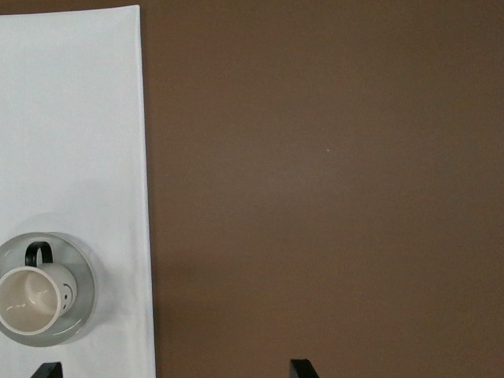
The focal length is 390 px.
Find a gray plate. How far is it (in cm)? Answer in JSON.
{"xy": [8, 256], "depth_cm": 62.2}
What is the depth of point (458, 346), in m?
0.598
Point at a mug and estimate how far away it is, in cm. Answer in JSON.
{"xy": [35, 294], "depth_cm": 58.0}
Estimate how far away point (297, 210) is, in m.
0.600
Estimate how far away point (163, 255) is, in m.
0.614
